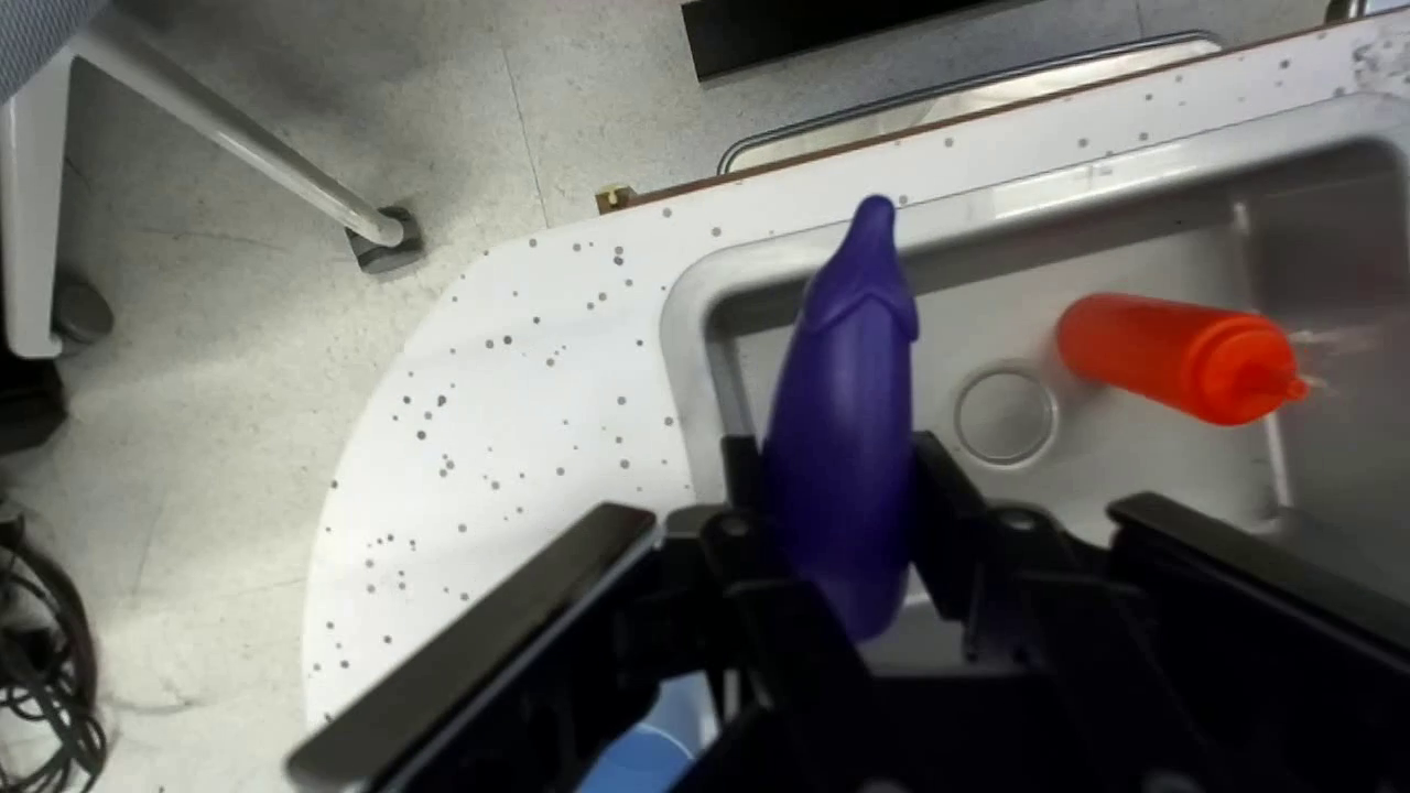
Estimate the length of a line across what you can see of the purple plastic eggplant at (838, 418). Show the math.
Actual size: about 2.6 cm
Endpoints: (770, 417), (911, 420)
Size in pixels = sqrt((911 - 770)^2 + (420 - 417)^2) = 141 px
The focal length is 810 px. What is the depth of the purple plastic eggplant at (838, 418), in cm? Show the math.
Distance = focal length * actual size / size in pixels = 810 * 2.6 / 141 = 14.9 cm
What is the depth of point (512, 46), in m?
0.80
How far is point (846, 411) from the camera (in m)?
0.14
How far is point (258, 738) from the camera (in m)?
0.91
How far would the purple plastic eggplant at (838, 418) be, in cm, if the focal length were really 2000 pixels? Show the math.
Distance = focal length * actual size / size in pixels = 2000 * 2.6 / 141 = 36.9 cm
